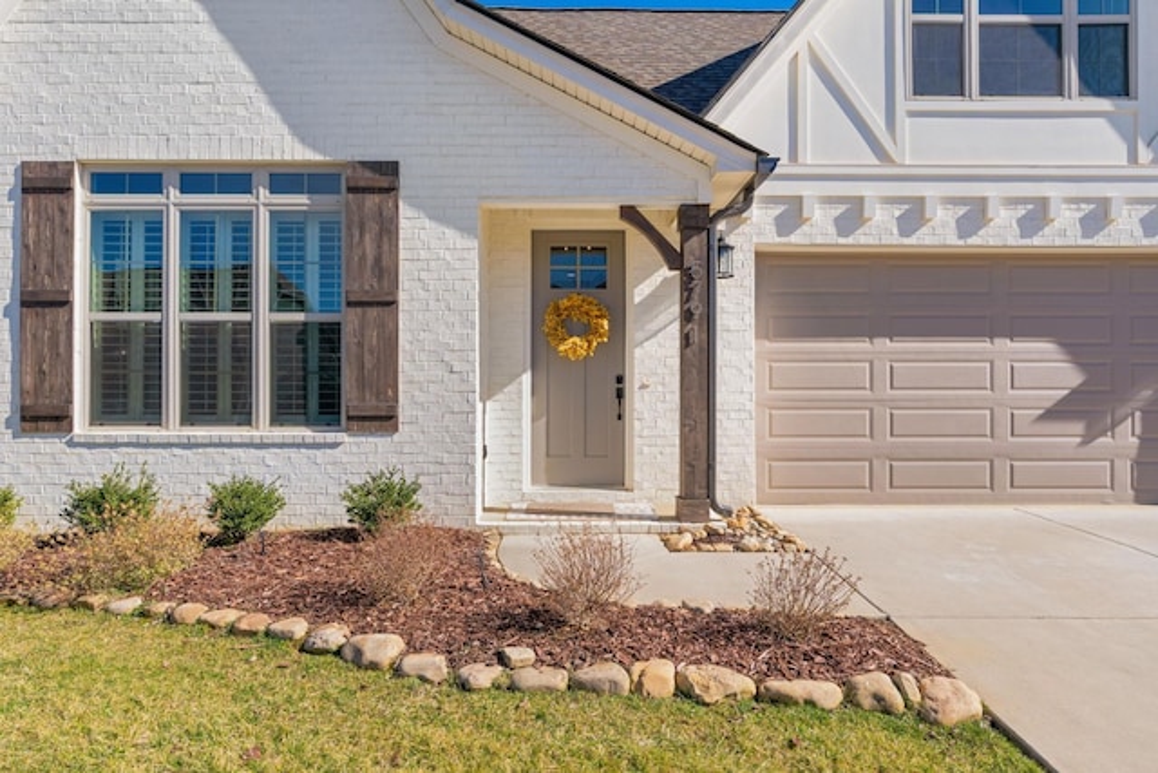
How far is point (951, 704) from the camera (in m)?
2.932
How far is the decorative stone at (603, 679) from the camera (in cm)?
311.7
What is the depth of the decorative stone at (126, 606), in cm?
404.3
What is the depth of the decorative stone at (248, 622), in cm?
374.8
